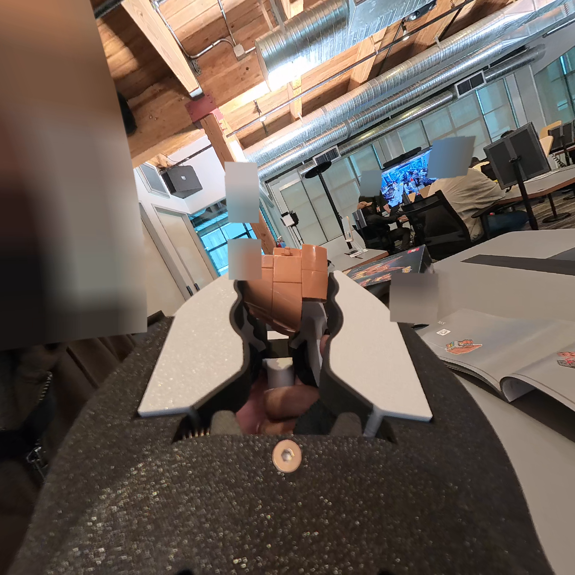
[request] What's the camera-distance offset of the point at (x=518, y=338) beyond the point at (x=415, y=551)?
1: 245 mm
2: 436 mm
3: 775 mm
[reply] 1
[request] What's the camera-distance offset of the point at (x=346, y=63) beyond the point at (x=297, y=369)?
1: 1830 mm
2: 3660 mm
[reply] 2
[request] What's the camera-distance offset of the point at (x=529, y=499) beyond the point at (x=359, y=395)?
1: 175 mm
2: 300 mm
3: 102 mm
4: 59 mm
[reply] 3
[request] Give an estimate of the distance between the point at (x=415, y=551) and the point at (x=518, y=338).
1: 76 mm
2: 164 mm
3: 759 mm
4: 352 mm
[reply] 4
